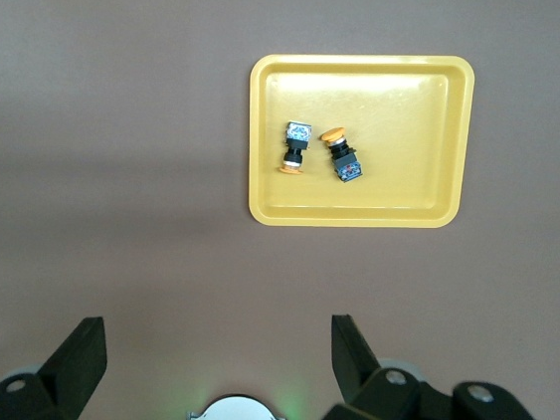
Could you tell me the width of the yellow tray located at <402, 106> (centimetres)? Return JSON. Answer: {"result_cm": 33.5}
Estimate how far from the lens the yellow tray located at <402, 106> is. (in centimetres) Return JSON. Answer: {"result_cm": 60.6}
